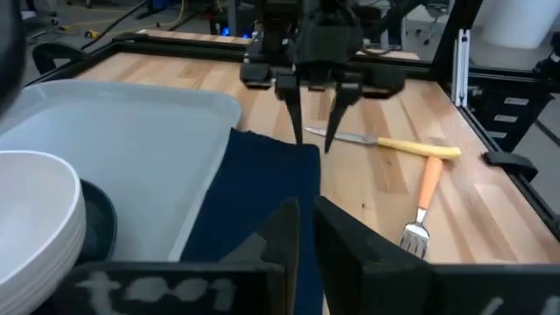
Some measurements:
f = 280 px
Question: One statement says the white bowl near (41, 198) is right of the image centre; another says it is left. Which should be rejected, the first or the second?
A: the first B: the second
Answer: A

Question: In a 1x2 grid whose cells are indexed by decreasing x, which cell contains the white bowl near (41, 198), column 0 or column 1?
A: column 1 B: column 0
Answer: A

